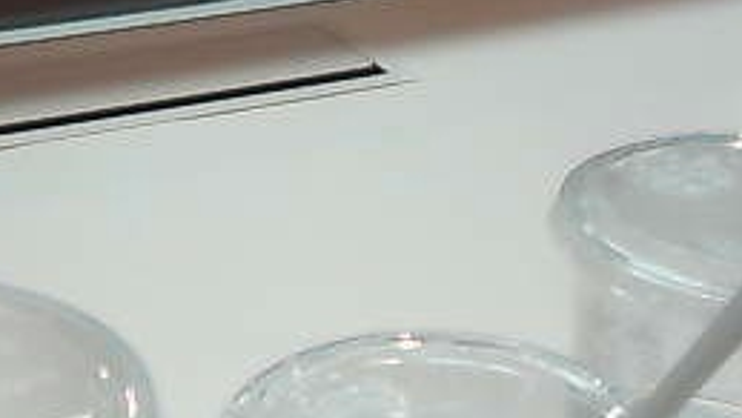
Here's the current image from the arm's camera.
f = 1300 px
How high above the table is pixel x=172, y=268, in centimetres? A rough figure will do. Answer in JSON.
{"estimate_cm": 0}
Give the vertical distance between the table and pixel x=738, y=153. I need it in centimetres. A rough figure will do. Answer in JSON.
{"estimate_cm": 13}
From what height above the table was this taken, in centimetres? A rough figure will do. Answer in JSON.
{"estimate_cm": 26}
